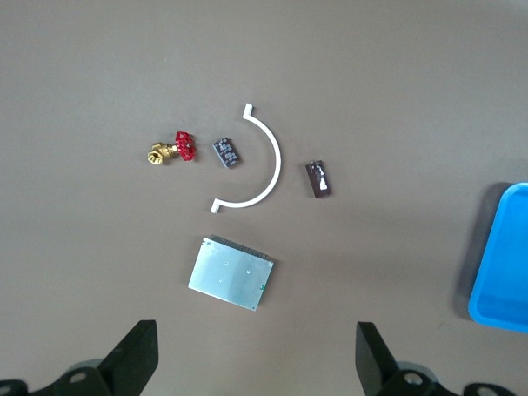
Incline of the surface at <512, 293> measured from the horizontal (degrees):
1
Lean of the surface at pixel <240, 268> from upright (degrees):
89
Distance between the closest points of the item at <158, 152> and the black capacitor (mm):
223
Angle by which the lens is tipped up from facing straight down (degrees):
8
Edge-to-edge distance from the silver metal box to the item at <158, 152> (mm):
148
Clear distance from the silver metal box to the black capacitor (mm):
134
